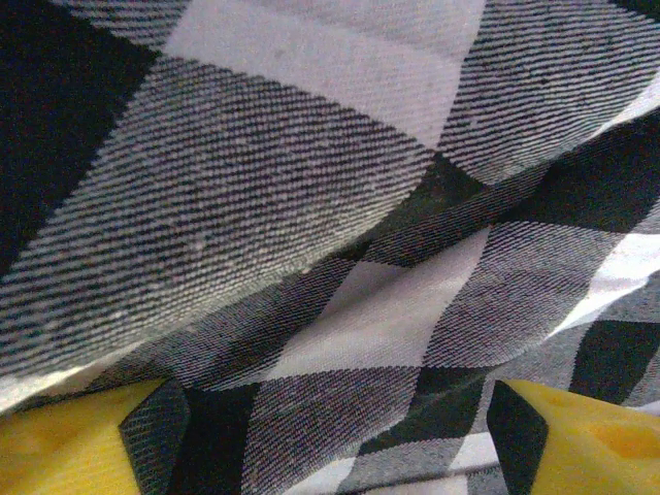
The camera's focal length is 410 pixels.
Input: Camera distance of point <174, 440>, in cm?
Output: 8.5 cm.
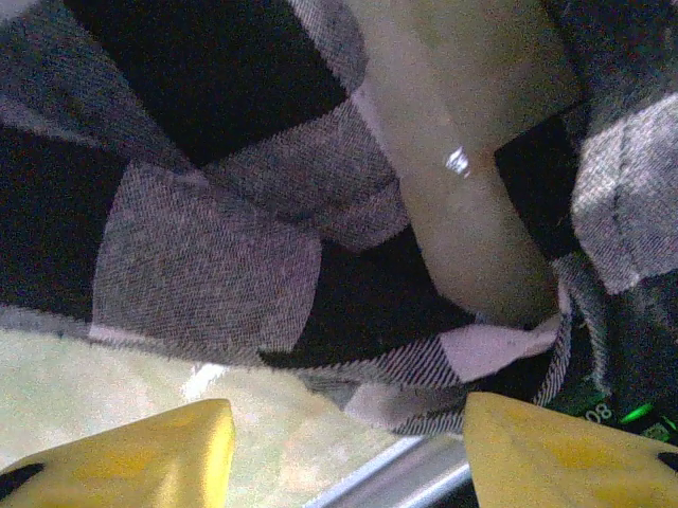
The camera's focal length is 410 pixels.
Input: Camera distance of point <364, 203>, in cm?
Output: 10.4 cm.
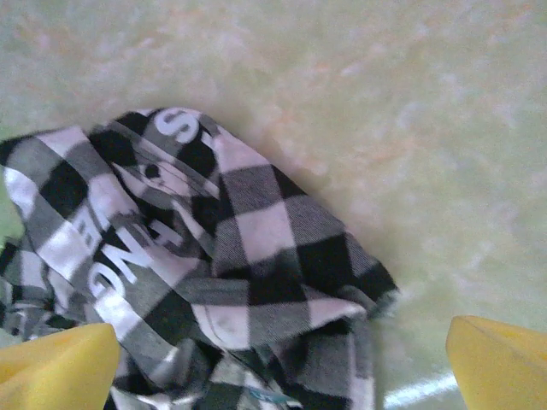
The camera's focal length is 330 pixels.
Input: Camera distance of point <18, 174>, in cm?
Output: 27.2 cm.
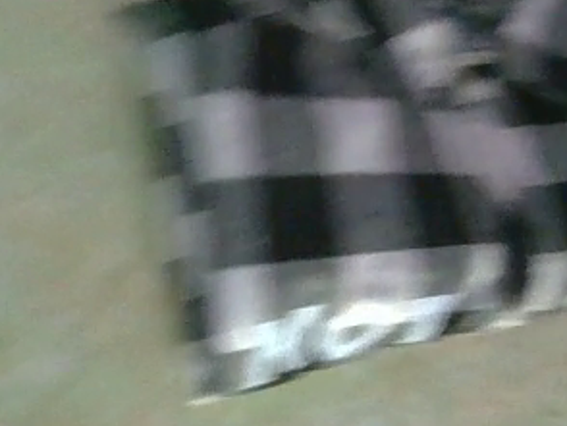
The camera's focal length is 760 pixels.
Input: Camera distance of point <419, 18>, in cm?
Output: 37.3 cm.
